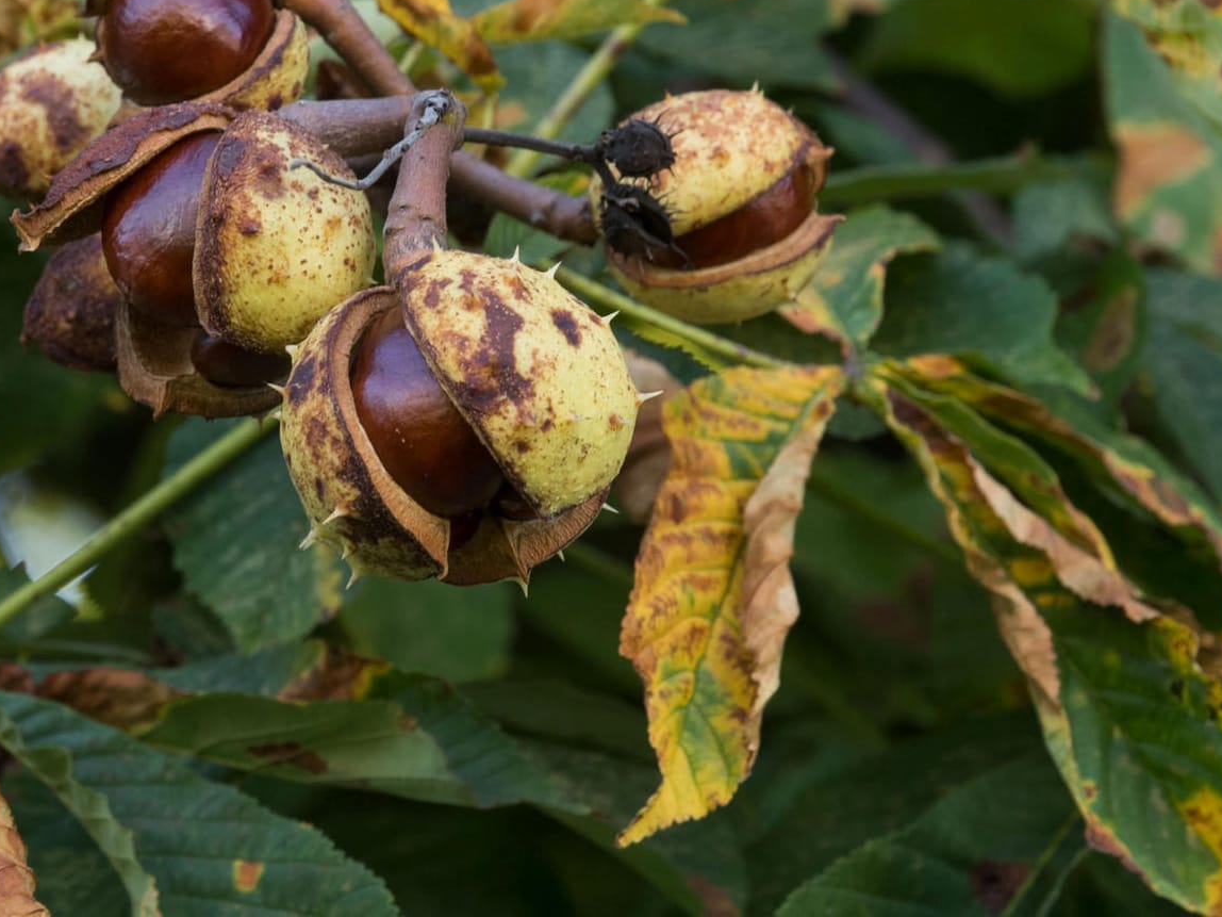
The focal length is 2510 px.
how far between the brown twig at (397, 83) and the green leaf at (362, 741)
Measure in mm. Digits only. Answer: 119
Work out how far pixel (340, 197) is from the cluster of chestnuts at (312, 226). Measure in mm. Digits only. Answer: 7
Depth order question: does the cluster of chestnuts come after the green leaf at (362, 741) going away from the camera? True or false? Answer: false
